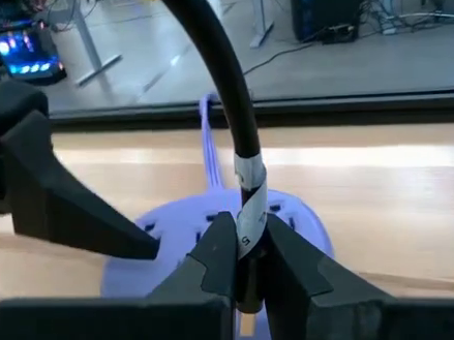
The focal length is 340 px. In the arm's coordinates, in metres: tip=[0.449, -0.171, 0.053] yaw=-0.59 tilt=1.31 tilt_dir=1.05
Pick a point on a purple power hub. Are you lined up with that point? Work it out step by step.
Purple power hub: pixel (178, 222)
Spot straight below the gripper: (276, 334)
Error right in the image ≈ -0.041 m
Error up in the image ≈ 0.048 m
Image right, in the arm's axes = (cos(yaw), sin(yaw)) = (cos(-0.59), sin(-0.59)) = (0.831, -0.556)
Image up, in the arm's axes = (-sin(yaw), cos(yaw)) = (0.556, 0.831)
Move = error right × image right + error up × image up = -0.041 × (0.831, -0.556) + 0.048 × (0.556, 0.831) = (-0.007, 0.063) m
Target = tip + move = (0.449, -0.171) + (-0.007, 0.063) = (0.442, -0.108) m
Length of the move = √((-0.007)² + 0.063²) = 0.063 m
Lined up (within 0.02 m)? 0.063 ≥ 0.02, so no
